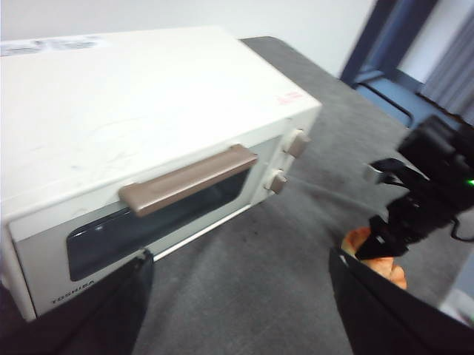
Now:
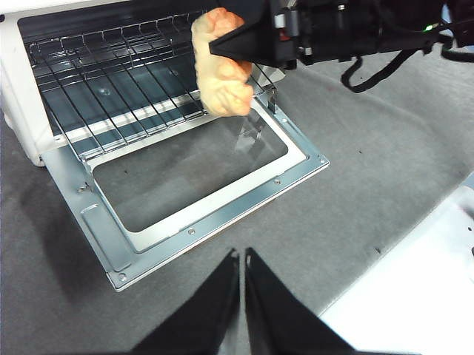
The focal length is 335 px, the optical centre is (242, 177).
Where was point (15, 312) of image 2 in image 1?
out of view
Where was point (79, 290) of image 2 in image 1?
out of view
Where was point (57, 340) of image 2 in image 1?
out of view
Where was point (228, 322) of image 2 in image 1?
on the gripper
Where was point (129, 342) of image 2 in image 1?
out of view
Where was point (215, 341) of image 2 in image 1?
on the gripper
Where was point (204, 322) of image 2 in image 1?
on the gripper
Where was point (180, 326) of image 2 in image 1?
on the gripper
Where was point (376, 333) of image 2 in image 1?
out of view
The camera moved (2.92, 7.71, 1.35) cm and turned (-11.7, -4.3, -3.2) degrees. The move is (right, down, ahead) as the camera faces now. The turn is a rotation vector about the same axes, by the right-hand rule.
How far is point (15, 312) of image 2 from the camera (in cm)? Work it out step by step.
Match in image 1: out of view, so can't triangulate
Estimated depth ≈ 29.8 cm
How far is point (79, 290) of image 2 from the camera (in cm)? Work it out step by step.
Match in image 1: out of view, so can't triangulate
Estimated depth ≈ 32.1 cm
